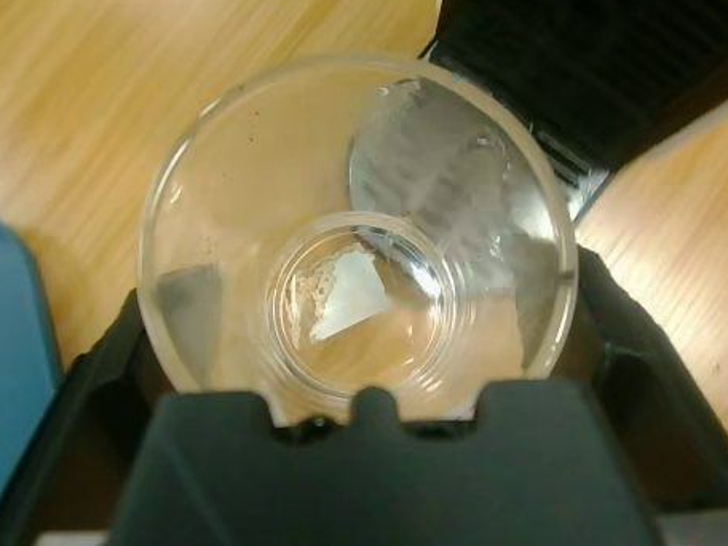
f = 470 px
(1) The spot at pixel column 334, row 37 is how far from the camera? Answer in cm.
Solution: 21.1cm.
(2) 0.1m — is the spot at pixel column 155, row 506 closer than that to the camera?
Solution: yes
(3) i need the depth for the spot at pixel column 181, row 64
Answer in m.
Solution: 0.211m or so.
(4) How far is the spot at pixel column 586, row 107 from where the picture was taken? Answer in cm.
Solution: It's 15.8cm away.
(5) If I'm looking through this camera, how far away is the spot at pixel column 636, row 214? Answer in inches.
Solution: It's 7.9in away.
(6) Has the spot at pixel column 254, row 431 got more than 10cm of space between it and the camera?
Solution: no
